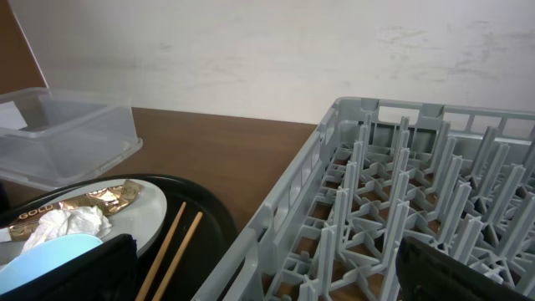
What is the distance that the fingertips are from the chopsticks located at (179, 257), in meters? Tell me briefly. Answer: The straight-line distance between the gripper tips and the chopsticks located at (179, 257) is 0.246m.
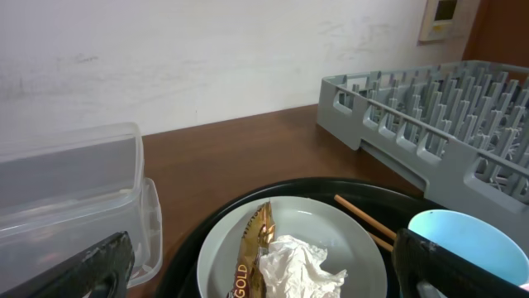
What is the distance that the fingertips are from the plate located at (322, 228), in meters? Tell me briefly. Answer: The straight-line distance between the gripper tips and the plate located at (322, 228) is 0.251m.
